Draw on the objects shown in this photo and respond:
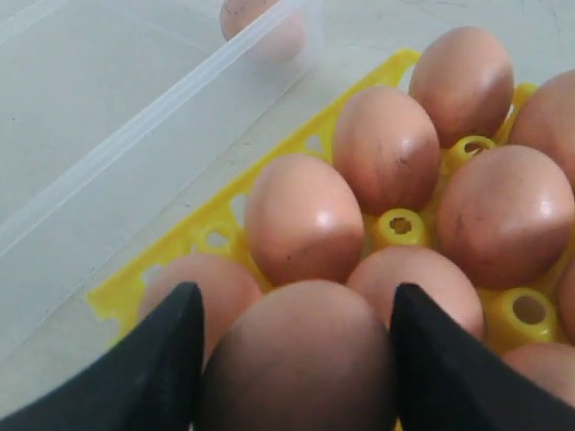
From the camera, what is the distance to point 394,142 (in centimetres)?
18.4

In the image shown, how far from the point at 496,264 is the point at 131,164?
6.27 inches

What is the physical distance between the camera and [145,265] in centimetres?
20.8

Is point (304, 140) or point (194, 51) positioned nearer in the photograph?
point (304, 140)

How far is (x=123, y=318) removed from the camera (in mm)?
191

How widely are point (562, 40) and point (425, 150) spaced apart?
0.183m

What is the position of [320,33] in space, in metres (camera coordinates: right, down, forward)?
(0.020, -0.109, 0.301)

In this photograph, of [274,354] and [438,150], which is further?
[438,150]

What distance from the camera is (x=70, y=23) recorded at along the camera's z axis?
1.256 ft

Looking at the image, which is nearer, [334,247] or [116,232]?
[334,247]

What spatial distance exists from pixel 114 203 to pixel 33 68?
6.88 inches

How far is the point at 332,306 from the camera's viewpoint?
0.103 m

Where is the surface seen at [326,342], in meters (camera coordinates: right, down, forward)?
(0.007, 0.023, 0.096)

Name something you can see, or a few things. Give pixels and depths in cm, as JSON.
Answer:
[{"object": "brown egg", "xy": [296, 370], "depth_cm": 9.3}]

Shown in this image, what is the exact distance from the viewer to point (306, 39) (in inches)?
11.46

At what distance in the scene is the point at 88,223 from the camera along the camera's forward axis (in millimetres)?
232

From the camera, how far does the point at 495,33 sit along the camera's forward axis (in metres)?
0.316
